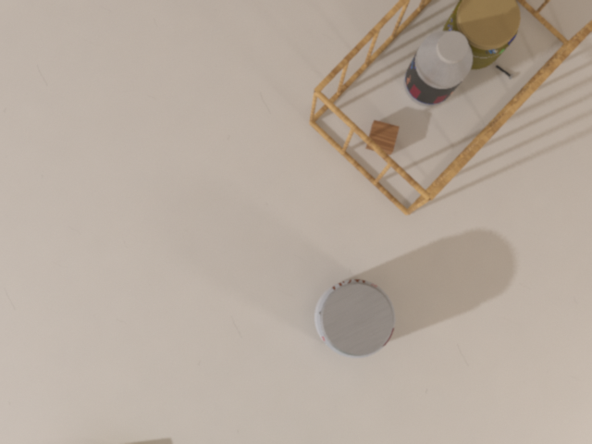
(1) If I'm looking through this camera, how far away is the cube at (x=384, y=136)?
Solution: 113.6 centimetres.
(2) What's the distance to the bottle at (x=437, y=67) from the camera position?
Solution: 103.1 centimetres.
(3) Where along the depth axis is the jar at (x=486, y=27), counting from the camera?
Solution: 107.1 centimetres.
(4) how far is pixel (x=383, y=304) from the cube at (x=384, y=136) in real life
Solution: 20.2 centimetres.
